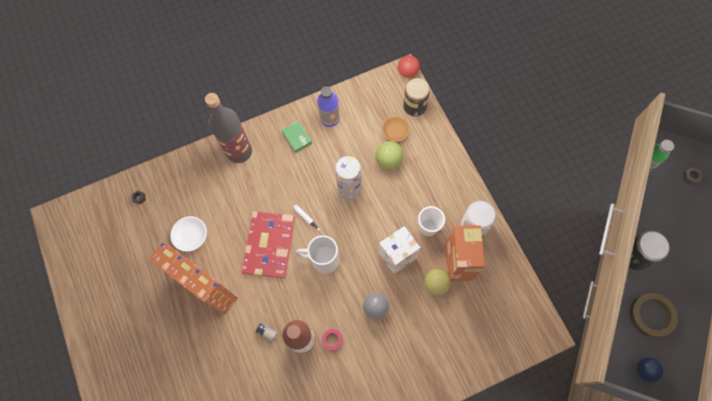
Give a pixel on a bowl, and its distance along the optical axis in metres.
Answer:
[188, 233], 1.548 metres

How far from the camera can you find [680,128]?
1.540 metres

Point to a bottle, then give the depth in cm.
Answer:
[228, 131], 143.9 cm

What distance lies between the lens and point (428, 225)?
5.050 feet

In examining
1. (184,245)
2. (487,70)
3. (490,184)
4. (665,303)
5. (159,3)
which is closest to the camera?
(665,303)

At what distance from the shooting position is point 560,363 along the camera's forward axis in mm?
2023

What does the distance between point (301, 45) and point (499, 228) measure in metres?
1.361

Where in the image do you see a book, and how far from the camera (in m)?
[269, 245], 1.524 m

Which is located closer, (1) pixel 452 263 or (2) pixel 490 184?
(1) pixel 452 263

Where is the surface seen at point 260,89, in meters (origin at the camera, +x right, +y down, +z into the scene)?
(-0.406, -0.470, 2.419)

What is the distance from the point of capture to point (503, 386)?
6.570 feet

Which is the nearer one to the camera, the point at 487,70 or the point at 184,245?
the point at 184,245

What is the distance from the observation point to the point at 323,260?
1515 millimetres

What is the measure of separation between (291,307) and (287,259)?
0.126m

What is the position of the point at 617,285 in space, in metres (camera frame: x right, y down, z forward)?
(0.596, 0.193, 1.300)

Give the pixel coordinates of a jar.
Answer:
[349,177]

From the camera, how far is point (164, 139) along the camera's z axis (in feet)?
7.718

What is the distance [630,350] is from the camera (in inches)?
54.47

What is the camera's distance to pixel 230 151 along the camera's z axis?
1544 millimetres

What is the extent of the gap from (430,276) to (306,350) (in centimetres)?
36.0

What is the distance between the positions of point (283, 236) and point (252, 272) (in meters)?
0.124
